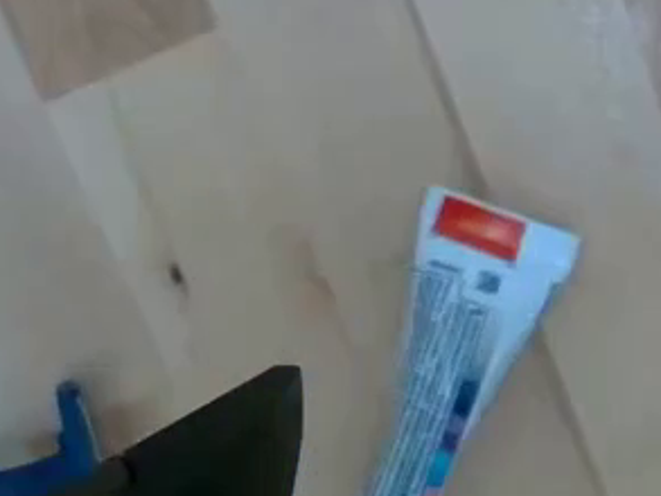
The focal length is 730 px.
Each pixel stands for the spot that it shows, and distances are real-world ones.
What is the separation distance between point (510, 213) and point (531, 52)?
0.037 meters

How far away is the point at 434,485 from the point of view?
0.517ft

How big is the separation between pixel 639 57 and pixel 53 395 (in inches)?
6.47

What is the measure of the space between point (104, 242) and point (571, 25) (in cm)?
12.1

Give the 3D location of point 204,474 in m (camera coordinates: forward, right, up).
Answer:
(0.073, -0.012, -0.022)

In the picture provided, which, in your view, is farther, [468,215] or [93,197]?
[93,197]

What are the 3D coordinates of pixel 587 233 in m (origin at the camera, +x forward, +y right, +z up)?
(0.166, 0.061, 0.004)

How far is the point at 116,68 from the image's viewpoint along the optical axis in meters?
0.179

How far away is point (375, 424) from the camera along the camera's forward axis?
181mm

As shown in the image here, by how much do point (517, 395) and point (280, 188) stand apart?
0.076 m

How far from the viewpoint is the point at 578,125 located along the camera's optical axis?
0.534ft

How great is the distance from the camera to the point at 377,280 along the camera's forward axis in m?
0.176

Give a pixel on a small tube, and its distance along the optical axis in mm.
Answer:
(447, 393), 157 mm

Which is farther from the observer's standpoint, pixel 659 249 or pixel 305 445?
pixel 305 445

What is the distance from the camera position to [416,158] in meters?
0.170

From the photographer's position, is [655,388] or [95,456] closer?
[655,388]

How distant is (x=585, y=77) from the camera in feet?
0.529

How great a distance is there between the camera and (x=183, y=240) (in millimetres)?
182
